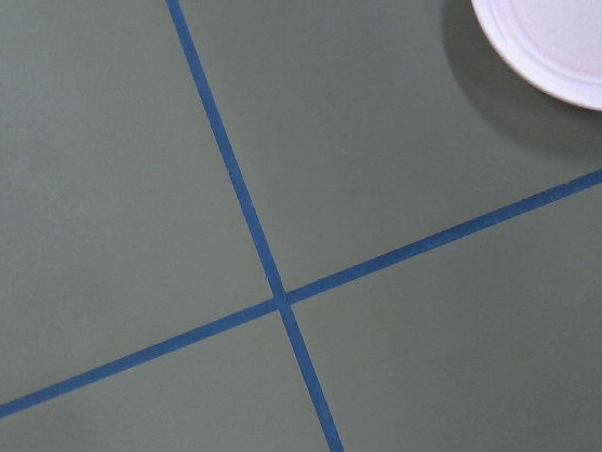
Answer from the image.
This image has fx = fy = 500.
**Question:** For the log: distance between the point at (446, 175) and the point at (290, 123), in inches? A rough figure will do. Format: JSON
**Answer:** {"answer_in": 5}

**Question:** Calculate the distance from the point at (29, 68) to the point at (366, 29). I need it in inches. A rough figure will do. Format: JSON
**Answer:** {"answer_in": 12}

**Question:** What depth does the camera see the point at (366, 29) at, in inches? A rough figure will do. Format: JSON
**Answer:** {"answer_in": 16}

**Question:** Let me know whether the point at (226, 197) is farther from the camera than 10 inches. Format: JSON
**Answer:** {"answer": true}

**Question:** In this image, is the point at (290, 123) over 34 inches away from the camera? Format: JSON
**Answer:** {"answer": false}

